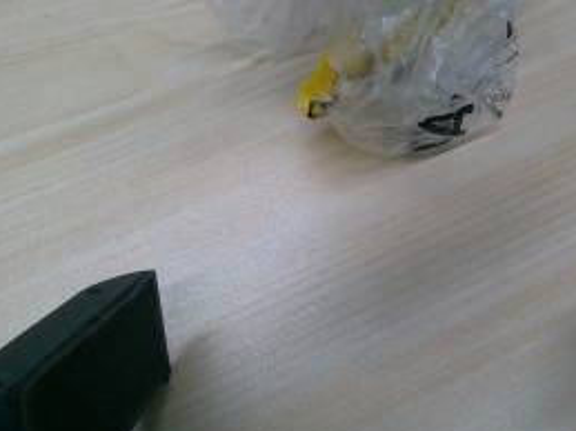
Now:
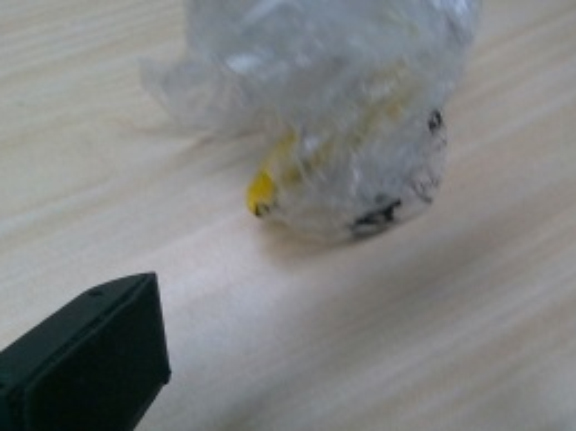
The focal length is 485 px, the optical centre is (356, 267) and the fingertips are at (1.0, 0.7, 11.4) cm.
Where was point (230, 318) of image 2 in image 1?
[273, 237]
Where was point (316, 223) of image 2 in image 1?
[379, 126]
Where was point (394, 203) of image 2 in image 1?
[466, 108]
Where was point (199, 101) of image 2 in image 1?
[255, 8]
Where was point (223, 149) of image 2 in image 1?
[276, 68]
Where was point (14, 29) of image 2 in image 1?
out of view
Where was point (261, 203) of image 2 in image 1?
[317, 101]
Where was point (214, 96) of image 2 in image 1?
[273, 4]
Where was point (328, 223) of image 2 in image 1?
[393, 124]
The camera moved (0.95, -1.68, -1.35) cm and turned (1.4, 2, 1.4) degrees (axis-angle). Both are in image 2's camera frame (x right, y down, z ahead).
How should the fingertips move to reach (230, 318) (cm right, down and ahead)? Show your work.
In image 1: (273, 237)
Lens distortion: small
Without the rotation = (273, 237) rotated by (-1.4, -2, -1.4) degrees = (255, 251)
Shift in y = 251 - 318 = -67 px
Pixels from centre = 251 - 267 = -16 px
Depth = (focal length * move down - pixels from centre * move ahead) / shift = (485 * (-1.68) - (-16) * (-1.35)) / (-67) = (-814.8 - 21.6) / (-67) = -836.4 / (-67) = 12.5 cm
Right of the camera = (x - centre x) * depth / focal length = (230 - 356) * 12.5 / 485 = -3.2 cm
Down from the camera = (y - centre y) * depth / focal length = (318 - 267) * 12.5 / 485 = 1.3 cm
From the fingertips = (right, down, depth) - fingertips = (-3.2, 1.3, 12.5) - (1.0, 0.7, 11.4) = (-4.2, 0.6, 1.1) cm
Between the fingers? maybe
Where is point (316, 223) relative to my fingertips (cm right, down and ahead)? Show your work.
In image 1: (379, 126)
Lens distortion: small
Without the rotation = (379, 126) rotated by (-1.4, -2, -1.4) degrees = (359, 139)
Shift in y = 139 - 223 = -84 px
Pixels from centre = 139 - 267 = -128 px
Depth = (focal length * move down - pixels from centre * move ahead) / shift = (485 * (-1.68) - (-128) * (-1.35)) / (-84) = (-814.8 - 172.8) / (-84) = -987.6 / (-84) = 11.8 cm
Right of the camera = (x - centre x) * depth / focal length = (316 - 356) * 11.8 / 485 = -1.0 cm
Down from the camera = (y - centre y) * depth / focal length = (223 - 267) * 11.8 / 485 = -1.1 cm
From the fingertips = (right, down, depth) - fingertips = (-1.0, -1.1, 11.8) - (1.0, 0.7, 11.4) = (-2.0, -1.8, 0.4) cm
Between the fingers? maybe
